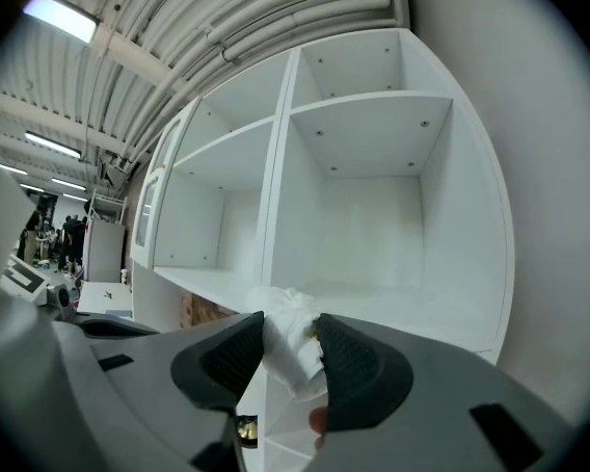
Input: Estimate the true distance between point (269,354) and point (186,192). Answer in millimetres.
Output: 546 mm.
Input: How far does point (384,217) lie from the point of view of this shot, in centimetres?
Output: 36.3 cm.
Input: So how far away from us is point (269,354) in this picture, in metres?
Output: 0.092 m.
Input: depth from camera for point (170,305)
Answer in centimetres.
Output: 61.9 cm.
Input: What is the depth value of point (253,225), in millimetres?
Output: 526 mm.
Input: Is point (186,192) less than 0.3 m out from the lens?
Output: Nope.
